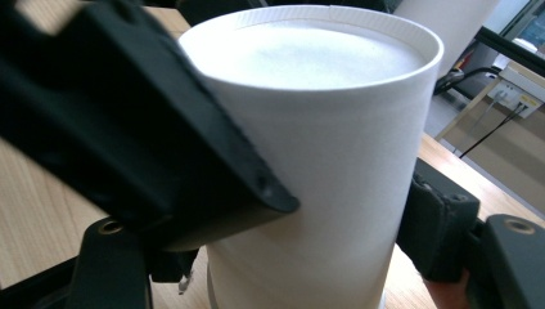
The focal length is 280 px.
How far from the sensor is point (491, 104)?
3.990ft

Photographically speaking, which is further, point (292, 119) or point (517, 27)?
point (517, 27)

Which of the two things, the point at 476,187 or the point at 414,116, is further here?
the point at 476,187

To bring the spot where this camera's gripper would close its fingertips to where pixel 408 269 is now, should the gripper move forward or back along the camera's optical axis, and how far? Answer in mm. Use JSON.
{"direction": "forward", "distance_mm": 119}

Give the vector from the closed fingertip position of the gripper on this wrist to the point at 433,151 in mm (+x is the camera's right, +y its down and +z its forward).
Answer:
(236, -11, 308)

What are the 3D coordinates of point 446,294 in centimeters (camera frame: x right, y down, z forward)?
(4.5, 3.6, 7.1)

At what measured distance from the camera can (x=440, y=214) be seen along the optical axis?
0.067 metres

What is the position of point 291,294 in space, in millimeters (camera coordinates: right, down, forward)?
(5, 34, 68)

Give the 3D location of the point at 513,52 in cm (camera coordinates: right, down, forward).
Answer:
(72.9, -30.7, 83.8)

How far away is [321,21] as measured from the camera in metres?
0.070

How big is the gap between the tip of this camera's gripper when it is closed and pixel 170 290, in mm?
102

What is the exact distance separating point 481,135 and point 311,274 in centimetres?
153.3

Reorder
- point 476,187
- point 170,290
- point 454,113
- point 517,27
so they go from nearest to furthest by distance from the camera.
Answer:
point 170,290 < point 476,187 < point 454,113 < point 517,27

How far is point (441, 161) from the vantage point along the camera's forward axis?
1.333 feet

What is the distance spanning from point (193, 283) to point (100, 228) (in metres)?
0.109

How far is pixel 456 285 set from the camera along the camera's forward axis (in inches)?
2.74

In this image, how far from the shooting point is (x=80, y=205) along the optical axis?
0.549 ft

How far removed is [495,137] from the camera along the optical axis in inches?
48.78

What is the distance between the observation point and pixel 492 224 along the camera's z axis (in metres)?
0.062

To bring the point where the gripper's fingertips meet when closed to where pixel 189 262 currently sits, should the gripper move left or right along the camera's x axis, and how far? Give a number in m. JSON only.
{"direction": "left", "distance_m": 0.031}

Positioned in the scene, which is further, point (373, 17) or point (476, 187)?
point (476, 187)

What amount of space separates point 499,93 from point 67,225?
153.5cm

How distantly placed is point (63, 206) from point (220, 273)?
0.138 meters

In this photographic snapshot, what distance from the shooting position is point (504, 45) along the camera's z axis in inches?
33.23

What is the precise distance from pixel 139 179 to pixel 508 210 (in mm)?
486

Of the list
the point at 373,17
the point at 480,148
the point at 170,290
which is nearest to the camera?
the point at 373,17

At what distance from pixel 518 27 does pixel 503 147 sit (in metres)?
3.628
